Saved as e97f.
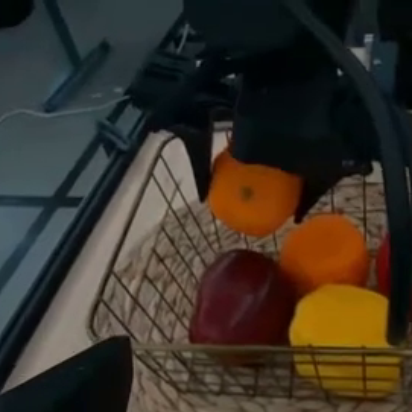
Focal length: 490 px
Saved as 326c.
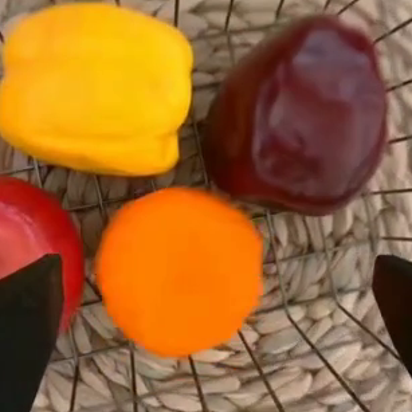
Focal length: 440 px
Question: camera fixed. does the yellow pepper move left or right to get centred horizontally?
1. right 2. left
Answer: 1

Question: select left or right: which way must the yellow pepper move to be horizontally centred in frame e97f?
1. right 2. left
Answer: 2

